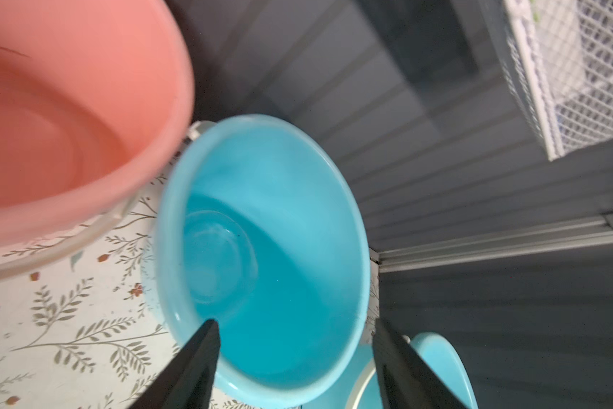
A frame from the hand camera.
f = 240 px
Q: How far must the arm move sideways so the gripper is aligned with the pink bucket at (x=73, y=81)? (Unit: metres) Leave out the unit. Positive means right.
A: -0.222
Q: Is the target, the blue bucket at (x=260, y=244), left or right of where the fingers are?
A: left
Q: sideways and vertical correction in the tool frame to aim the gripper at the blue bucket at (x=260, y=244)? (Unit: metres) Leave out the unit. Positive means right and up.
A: -0.051, -0.137
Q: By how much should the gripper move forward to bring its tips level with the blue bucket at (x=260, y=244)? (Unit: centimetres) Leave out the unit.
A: 22.5
